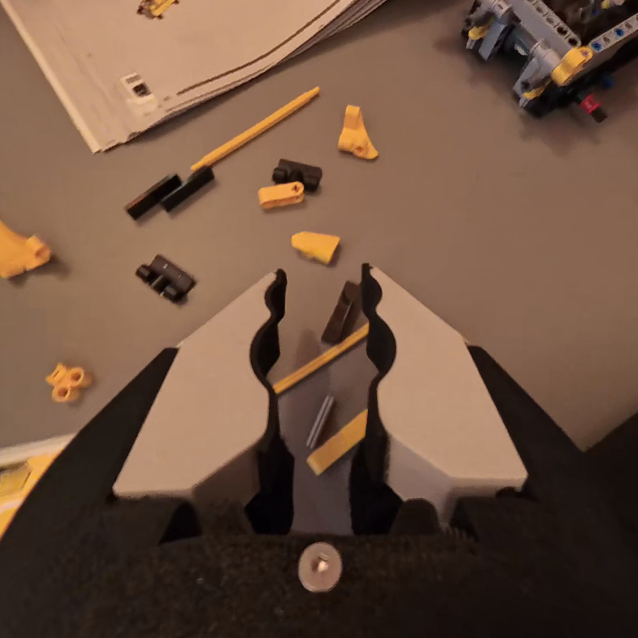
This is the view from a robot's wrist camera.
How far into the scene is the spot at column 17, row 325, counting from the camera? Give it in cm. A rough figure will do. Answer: About 18 centimeters.
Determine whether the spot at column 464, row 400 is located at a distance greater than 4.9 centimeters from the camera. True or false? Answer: True.
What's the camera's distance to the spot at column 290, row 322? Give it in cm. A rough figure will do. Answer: About 18 centimeters.
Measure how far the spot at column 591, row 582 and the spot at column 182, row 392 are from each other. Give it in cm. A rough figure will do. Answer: About 8 centimeters.
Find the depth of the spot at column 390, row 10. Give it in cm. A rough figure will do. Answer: About 23 centimeters.
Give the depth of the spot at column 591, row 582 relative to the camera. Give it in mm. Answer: About 52 millimeters.
